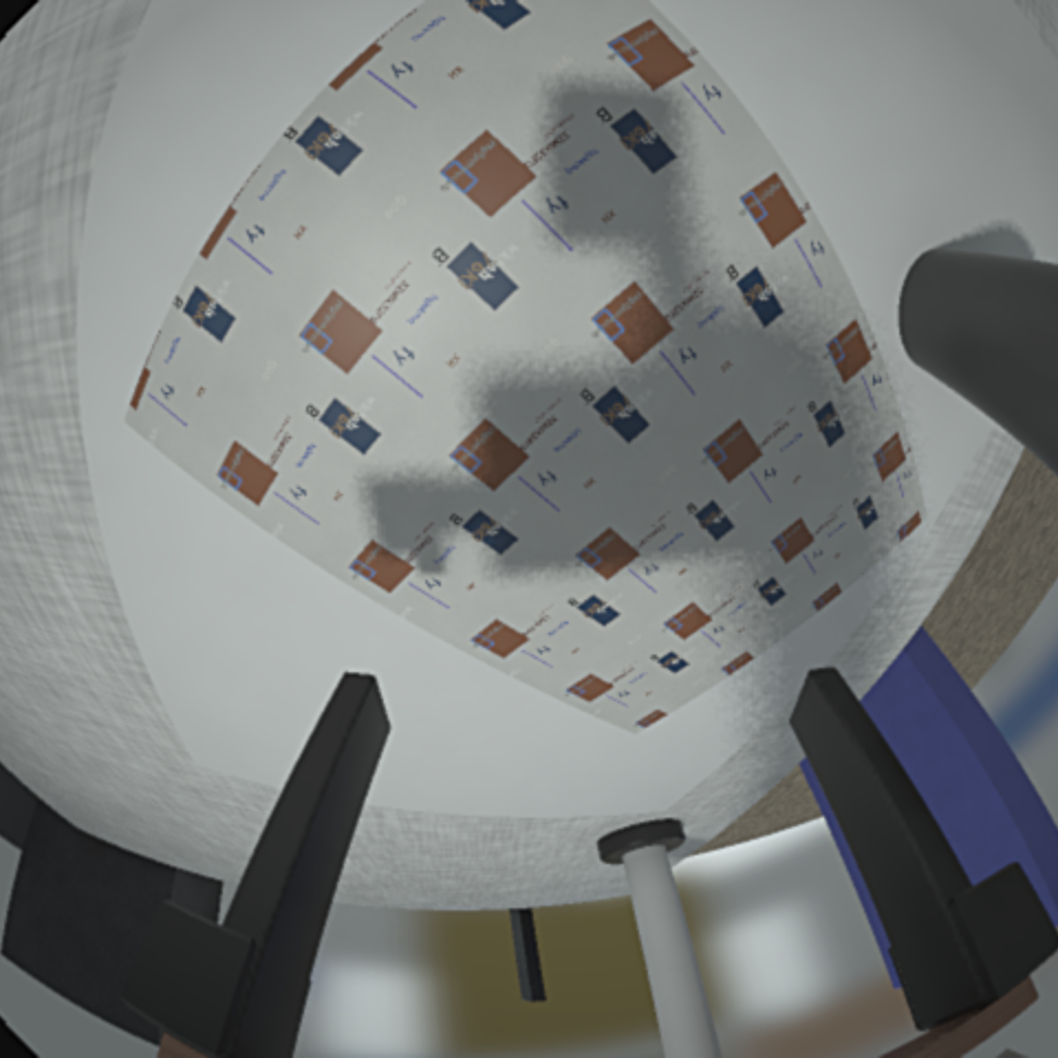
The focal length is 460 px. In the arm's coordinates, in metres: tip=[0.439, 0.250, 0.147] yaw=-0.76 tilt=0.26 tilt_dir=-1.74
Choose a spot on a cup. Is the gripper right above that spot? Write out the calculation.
Cup: at (1028, 380)
Going straight down, the gripper lands at: (556, 534)
Error right in the picture: about 0.124 m
Error up in the picture: about 0.087 m
Picture right, in the arm's axes = (cos(yaw), sin(yaw)) = (cos(-0.76), sin(-0.76)) = (0.725, -0.689)
Picture up, in the arm's axes = (-sin(yaw), cos(yaw)) = (0.689, 0.725)
Move = error right * picture right + error up * picture up = 0.124 * (0.725, -0.689) + 0.087 * (0.689, 0.725) = (0.150, -0.022) m
Goal = tip + move = (0.439, 0.250) + (0.150, -0.022) = (0.589, 0.228) m
Length of the move = sqrt(0.150^2 + (-0.022)^2) = 0.152 m
Lined up (within 0.02 m)? 0.152 >= 0.02, so no
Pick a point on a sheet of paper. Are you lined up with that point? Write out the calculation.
Sheet of paper: at (541, 358)
Going straight down, the gripper lands at: (556, 534)
Error right in the picture: about -0.005 m
Error up in the picture: about 0.063 m
Picture right, in the arm's axes = (cos(yaw), sin(yaw)) = (cos(-0.76), sin(-0.76)) = (0.725, -0.689)
Picture up, in the arm's axes = (-sin(yaw), cos(yaw)) = (0.689, 0.725)
Move = error right * picture right + error up * picture up = -0.005 * (0.725, -0.689) + 0.063 * (0.689, 0.725) = (0.040, 0.049) m
Goal = tip + move = (0.439, 0.250) + (0.040, 0.049) = (0.479, 0.299) m
Length of the move = sqrt(0.040^2 + 0.049^2) = 0.063 m
Lined up (within 0.02 m)? 0.063 >= 0.02, so no
